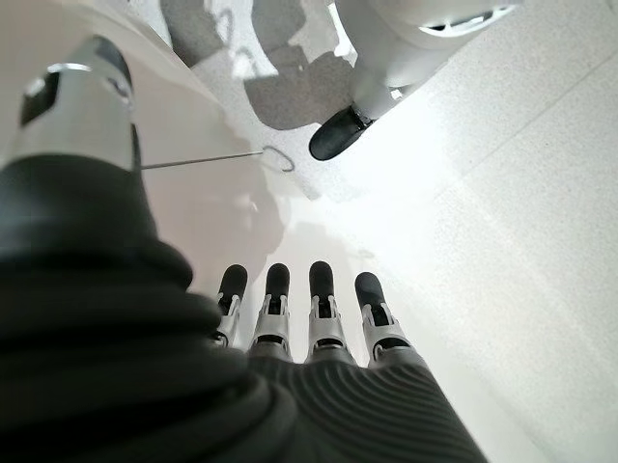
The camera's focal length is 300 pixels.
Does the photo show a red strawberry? No
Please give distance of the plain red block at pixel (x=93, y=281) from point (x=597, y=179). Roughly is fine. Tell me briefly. I don't see a plain red block.
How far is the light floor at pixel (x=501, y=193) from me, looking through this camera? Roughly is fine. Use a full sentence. The camera depth at the light floor at pixel (x=501, y=193) is 65 cm.
